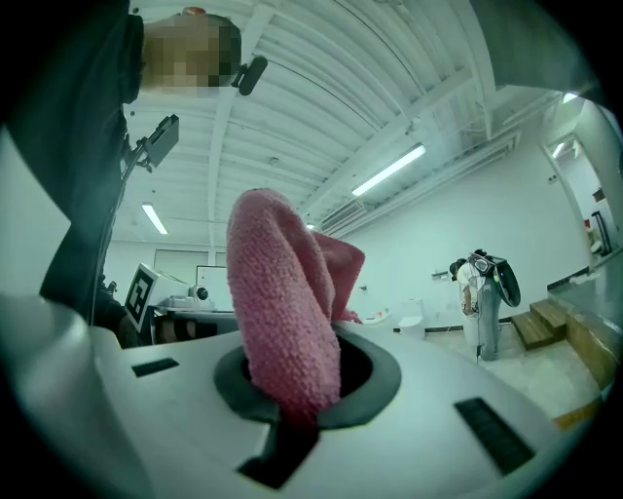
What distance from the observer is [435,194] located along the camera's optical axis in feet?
7.511

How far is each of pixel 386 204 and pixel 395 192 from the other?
546mm

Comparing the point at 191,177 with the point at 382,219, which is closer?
the point at 191,177

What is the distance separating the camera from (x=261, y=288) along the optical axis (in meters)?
0.063

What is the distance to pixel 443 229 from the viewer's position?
2183mm

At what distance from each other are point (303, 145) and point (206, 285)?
103.87 inches

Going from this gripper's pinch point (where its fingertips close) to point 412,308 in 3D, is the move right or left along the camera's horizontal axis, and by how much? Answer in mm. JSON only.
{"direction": "right", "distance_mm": 1928}

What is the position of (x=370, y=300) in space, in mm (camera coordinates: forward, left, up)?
(3377, -1519, -1335)

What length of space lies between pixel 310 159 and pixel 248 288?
2.346 m

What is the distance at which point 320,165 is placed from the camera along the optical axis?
2.141 meters

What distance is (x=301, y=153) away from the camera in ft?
6.191

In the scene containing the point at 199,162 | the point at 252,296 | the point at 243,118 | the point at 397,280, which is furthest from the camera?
the point at 397,280

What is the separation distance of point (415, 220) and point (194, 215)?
15.893 ft

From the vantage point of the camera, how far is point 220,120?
1.072 metres

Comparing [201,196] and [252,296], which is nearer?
[252,296]

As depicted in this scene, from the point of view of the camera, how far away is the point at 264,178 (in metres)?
2.272

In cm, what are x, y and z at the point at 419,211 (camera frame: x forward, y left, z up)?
(258.1, -226.3, 71.6)

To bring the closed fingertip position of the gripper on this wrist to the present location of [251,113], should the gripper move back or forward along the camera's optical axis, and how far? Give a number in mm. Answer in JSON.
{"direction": "forward", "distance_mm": 1119}

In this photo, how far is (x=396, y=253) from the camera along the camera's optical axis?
9.700ft

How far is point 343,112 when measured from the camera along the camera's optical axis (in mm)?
1330

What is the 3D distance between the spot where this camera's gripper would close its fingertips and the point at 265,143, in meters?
2.156

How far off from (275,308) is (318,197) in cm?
280.3

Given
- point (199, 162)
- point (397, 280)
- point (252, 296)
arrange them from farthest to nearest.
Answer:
point (397, 280) → point (199, 162) → point (252, 296)

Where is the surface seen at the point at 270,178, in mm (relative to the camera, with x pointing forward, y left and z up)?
(2286, 647, 1131)

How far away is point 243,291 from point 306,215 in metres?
3.544

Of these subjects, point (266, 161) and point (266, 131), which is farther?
point (266, 161)

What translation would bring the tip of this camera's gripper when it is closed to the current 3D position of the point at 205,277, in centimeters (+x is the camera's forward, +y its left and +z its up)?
(208.4, 175.0, -46.8)
